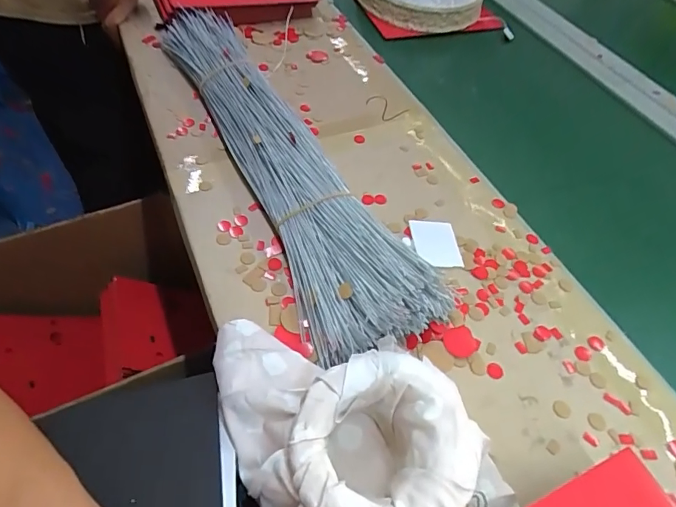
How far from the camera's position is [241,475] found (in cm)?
30.6

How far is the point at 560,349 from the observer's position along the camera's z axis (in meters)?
0.401

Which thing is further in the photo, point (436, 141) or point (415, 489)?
point (436, 141)

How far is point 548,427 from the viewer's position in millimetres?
358

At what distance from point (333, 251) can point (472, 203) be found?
0.185 meters

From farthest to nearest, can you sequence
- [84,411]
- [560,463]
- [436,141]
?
[436,141], [84,411], [560,463]

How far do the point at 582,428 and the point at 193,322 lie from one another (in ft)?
2.693

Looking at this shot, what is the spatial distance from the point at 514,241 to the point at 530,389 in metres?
0.157

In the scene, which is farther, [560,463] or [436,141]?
[436,141]

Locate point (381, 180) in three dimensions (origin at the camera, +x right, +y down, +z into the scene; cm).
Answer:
(4.8, -8.2, 50.3)

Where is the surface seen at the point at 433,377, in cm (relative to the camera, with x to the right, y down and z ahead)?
(6.4, 8.4, 30.5)

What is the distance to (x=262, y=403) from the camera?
0.312m

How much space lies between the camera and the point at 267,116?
490mm

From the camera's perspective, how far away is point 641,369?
0.396m

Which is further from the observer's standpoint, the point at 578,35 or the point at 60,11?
the point at 578,35

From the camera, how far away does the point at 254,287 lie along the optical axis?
1.327 ft

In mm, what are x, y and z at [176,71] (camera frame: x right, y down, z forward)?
(-214, -240, 589)

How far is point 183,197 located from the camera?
46.0 cm

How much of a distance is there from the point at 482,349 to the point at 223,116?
1.226ft

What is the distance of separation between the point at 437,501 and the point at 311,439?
8.1 centimetres

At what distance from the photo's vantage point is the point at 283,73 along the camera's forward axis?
0.612 m

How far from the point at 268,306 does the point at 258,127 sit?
203 mm

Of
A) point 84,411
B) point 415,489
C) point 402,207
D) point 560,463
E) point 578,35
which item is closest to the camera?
point 415,489
